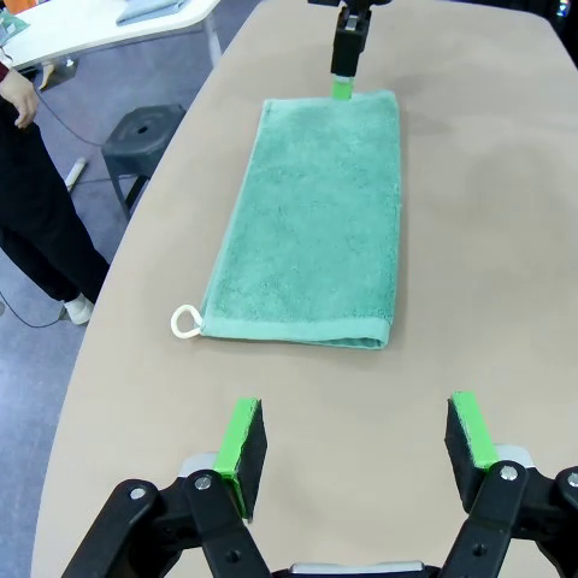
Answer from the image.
The width of the green towel is 6.7 in.
